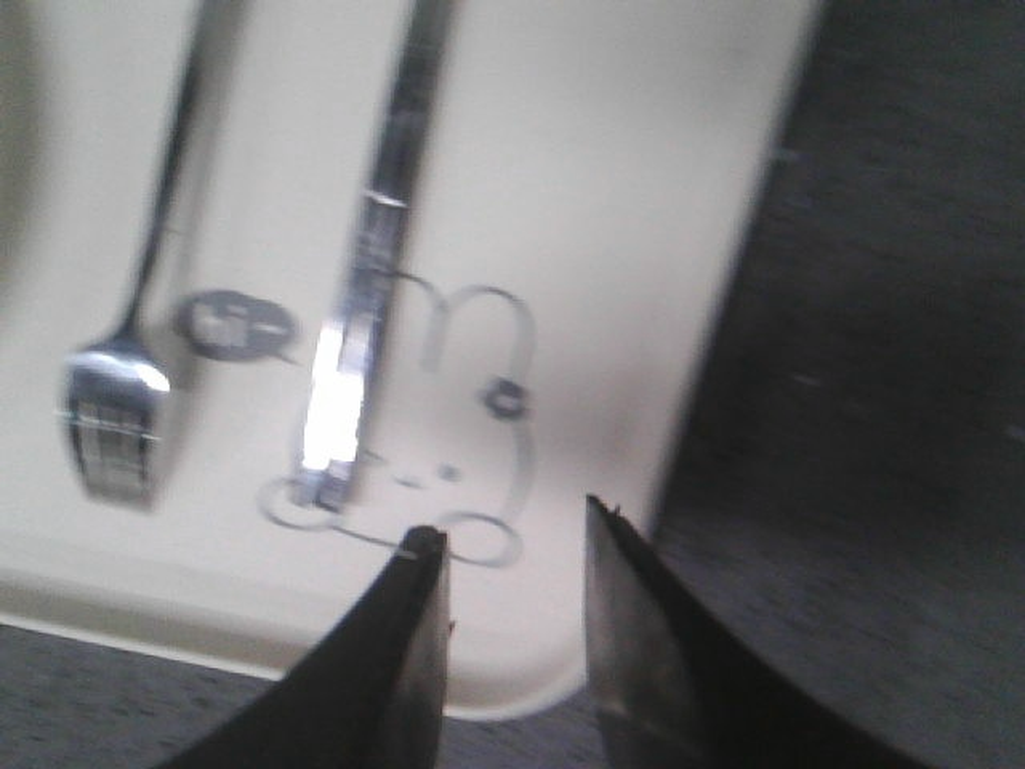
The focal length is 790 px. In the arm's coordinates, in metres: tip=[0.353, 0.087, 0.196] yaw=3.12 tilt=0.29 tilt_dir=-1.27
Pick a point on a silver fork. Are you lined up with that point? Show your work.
Silver fork: pixel (119, 385)
Going straight down, the gripper lands at: (555, 467)
Offset right in the picture: about -0.102 m
Offset up in the picture: about 0.025 m
Picture right, in the arm's axes = (cos(yaw), sin(yaw)) = (cos(3.12), sin(3.12)) = (-1.000, 0.022)
Picture up, in the arm's axes = (-sin(yaw), cos(yaw)) = (-0.022, -1.000)
Move = offset right * picture right + offset up * picture up = -0.102 * (-1.000, 0.022) + 0.025 * (-0.022, -1.000) = (0.101, -0.027) m
Target = tip + move = (0.353, 0.087) + (0.101, -0.027) = (0.454, 0.060) m
Distance to move = sqrt(0.101^2 + (-0.027)^2) = 0.105 m
Lined up (within 0.02 m)? 0.105 >= 0.02, so no
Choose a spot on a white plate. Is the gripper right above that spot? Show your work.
White plate: pixel (602, 132)
Going straight down, the gripper lands at: (555, 467)
Offset right in the picture: about 0.013 m
Offset up in the picture: about 0.080 m
Picture right, in the arm's axes = (cos(yaw), sin(yaw)) = (cos(3.12), sin(3.12)) = (-1.000, 0.022)
Picture up, in the arm's axes = (-sin(yaw), cos(yaw)) = (-0.022, -1.000)
Move = offset right * picture right + offset up * picture up = 0.013 * (-1.000, 0.022) + 0.080 * (-0.022, -1.000) = (-0.015, -0.080) m
Target = tip + move = (0.353, 0.087) + (-0.015, -0.080) = (0.338, 0.007) m
Distance to move = sqrt((-0.015)^2 + (-0.080)^2) = 0.081 m
Lined up (within 0.02 m)? 0.081 >= 0.02, so no
